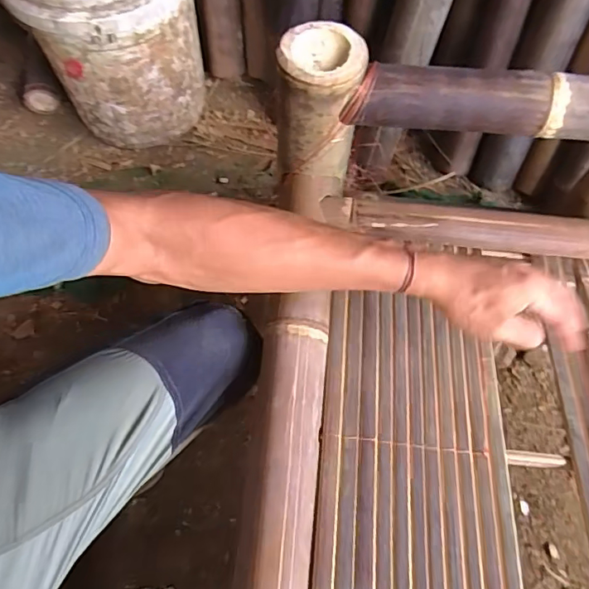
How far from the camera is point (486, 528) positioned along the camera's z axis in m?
0.431

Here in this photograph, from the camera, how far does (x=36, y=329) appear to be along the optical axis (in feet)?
2.734

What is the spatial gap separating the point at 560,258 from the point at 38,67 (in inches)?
44.28

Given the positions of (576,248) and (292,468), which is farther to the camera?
(576,248)

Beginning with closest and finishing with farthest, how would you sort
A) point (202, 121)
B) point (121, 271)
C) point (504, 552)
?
point (121, 271)
point (504, 552)
point (202, 121)

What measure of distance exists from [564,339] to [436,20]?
0.530 metres

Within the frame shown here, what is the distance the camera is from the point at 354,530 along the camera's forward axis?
0.433 metres

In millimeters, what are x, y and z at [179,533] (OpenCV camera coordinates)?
(-161, 331, 721)

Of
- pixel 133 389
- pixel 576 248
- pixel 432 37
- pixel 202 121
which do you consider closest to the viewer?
pixel 133 389

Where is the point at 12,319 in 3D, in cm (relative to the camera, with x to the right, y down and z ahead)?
(-46.8, 3.9, 83.2)

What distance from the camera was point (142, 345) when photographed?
0.508 m

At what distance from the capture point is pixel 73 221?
0.300m

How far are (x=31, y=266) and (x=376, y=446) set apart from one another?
325 mm

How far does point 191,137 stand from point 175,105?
9.1 centimetres

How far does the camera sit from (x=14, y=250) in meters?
0.277

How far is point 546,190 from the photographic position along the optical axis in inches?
35.73

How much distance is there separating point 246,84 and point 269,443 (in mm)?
835

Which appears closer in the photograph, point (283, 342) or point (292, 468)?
point (292, 468)

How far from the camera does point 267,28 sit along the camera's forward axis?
0.957 m

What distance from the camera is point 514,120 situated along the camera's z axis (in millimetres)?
465

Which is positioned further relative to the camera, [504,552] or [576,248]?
[576,248]

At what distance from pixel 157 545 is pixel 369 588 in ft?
1.332

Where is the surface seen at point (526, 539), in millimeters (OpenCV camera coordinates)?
(329, 345, 733)
